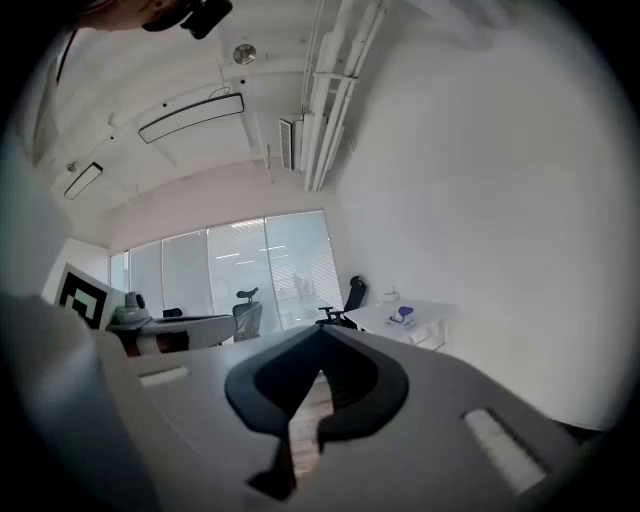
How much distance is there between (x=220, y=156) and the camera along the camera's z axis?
6.556 ft

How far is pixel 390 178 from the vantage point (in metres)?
1.215

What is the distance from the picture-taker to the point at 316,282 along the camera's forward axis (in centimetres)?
237.0

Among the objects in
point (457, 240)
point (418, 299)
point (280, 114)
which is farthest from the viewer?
point (280, 114)

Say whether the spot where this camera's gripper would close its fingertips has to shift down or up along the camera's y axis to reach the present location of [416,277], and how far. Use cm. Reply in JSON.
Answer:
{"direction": "down", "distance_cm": 15.9}

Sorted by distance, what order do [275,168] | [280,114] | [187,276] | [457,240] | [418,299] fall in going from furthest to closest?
[275,168] > [187,276] > [280,114] > [418,299] > [457,240]

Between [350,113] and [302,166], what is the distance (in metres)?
0.993

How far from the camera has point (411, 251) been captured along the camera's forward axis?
1.148 metres

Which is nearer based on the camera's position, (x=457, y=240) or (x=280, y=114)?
(x=457, y=240)

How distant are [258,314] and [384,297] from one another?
1.481 meters

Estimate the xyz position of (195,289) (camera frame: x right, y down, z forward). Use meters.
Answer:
(-2.071, 0.611, 1.989)

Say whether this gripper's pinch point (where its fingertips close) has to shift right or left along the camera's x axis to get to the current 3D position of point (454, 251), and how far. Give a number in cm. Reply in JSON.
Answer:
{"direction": "right", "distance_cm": 82.3}

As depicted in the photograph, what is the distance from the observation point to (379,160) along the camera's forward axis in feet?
4.238

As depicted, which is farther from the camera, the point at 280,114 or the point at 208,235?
the point at 208,235

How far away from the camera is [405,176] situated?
103.9 centimetres

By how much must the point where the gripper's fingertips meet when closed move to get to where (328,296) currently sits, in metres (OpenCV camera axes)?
(0.099, 0.662, 2.255)

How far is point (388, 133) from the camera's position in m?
1.061

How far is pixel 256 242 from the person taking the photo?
2.310 meters

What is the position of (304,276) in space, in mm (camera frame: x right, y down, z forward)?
(-289, 388, 2354)

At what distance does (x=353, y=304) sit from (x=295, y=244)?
128.7 cm

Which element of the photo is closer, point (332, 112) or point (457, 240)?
point (457, 240)

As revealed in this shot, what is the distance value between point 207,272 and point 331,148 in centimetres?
260.9

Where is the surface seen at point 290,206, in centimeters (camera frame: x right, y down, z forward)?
(-55.7, -78.6, 250.8)

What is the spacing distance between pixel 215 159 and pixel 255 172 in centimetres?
75.6

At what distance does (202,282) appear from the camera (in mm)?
2037

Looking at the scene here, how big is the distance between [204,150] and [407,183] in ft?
9.489

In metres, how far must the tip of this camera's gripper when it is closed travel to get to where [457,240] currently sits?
1.035
